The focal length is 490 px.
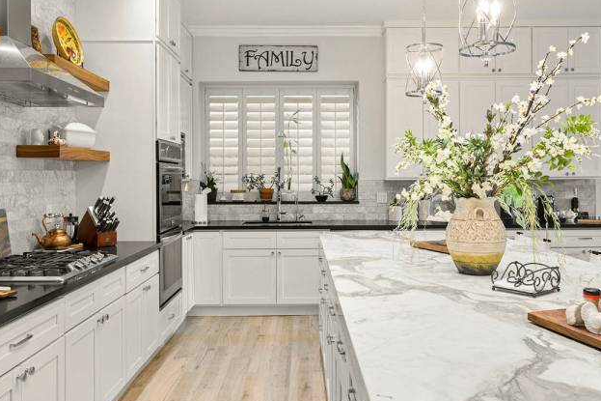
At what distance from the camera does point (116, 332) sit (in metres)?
2.80

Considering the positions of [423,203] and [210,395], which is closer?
[210,395]

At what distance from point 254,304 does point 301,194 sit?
1349 mm

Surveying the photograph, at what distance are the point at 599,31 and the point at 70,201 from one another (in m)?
5.15

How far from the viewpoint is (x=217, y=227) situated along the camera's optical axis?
184 inches

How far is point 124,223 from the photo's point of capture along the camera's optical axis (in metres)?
3.70

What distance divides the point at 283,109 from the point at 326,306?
3.07m

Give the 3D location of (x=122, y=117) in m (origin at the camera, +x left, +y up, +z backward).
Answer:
(1.32, 0.62, -3.68)

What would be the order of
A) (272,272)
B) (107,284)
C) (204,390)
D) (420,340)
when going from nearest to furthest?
(420,340) < (107,284) < (204,390) < (272,272)

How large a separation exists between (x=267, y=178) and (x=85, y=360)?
3259mm

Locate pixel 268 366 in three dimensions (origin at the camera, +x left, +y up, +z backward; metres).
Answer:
(0.23, -1.19, -3.55)

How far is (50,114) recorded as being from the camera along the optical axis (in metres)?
3.32

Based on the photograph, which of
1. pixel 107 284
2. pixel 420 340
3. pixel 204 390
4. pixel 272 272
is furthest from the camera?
pixel 272 272

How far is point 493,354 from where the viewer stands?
1090mm

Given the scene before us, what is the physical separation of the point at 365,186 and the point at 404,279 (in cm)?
337

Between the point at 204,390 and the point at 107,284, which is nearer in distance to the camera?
the point at 107,284

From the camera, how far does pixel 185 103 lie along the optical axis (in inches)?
192

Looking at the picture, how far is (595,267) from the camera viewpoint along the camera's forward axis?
2180mm

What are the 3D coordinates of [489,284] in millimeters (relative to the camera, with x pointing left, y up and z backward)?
(-701, -311, -1815)

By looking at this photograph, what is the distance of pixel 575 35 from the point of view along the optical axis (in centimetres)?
484

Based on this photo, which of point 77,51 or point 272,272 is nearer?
point 77,51

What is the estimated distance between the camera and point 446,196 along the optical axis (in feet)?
6.56

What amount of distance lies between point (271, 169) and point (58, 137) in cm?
259
